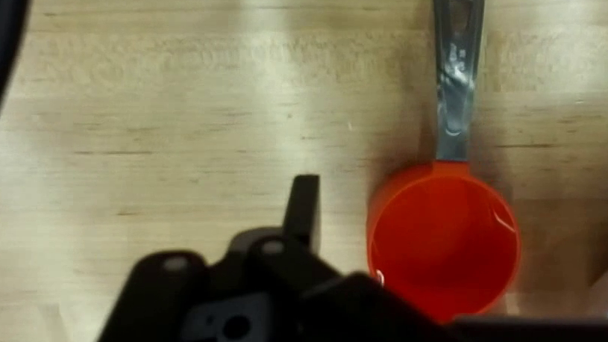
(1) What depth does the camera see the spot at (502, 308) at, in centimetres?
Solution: 26.8 centimetres
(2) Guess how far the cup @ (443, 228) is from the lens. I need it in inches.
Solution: 8.9 inches
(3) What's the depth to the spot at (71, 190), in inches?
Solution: 10.2 inches
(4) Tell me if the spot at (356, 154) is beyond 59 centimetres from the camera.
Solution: nope
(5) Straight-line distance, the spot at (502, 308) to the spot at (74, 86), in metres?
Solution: 0.221 metres
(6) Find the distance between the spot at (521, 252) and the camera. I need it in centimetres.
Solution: 25.5 centimetres
